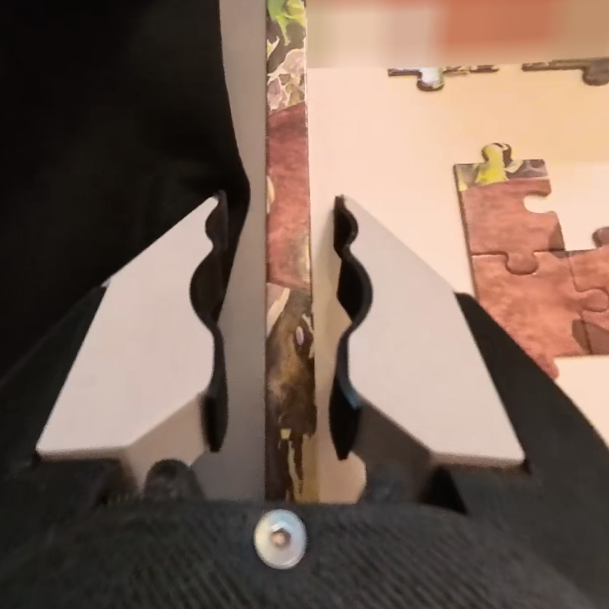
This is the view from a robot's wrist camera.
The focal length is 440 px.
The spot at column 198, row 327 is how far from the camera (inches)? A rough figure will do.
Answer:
Estimated at 3 in.
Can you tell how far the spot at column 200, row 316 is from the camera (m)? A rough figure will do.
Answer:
0.09 m from the camera.
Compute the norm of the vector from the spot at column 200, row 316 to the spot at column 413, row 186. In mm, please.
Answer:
Around 97 mm, point to point.
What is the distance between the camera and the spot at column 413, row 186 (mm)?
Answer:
It's about 154 mm away.
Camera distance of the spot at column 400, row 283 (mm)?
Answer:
Maybe 96 mm.
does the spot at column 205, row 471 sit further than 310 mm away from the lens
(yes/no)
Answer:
No.
